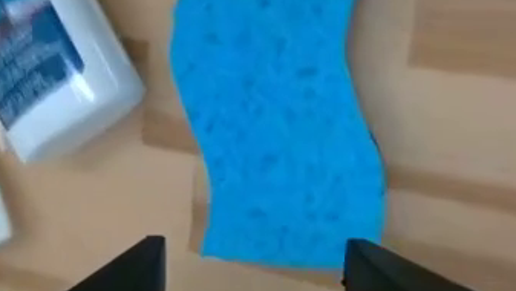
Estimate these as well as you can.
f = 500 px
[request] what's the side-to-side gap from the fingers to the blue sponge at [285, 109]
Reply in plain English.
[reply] The side offset from the fingertips to the blue sponge at [285, 109] works out to 15 mm to the right.
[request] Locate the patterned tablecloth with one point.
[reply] This image doesn't seem to have a patterned tablecloth in it.
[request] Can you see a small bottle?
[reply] Yes.
